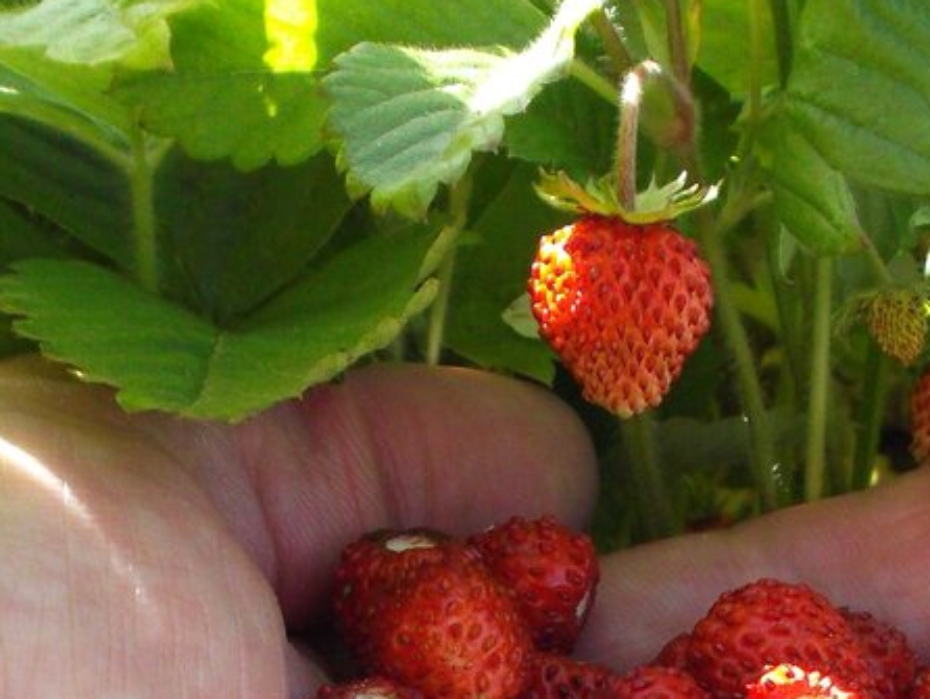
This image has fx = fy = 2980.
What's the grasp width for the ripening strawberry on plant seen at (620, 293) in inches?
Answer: ~0.6 inches
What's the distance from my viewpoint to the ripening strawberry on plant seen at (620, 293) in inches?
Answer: ~8.1 inches
